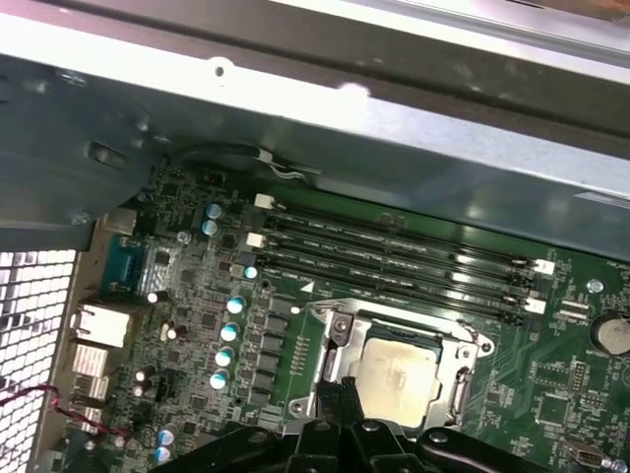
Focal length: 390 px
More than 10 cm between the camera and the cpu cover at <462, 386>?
yes

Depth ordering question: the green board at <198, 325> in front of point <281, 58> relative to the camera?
no

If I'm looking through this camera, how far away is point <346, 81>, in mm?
66 mm

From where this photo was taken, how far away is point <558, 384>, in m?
0.215 m

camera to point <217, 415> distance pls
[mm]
214 mm

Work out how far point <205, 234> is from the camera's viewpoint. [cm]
21.4 cm

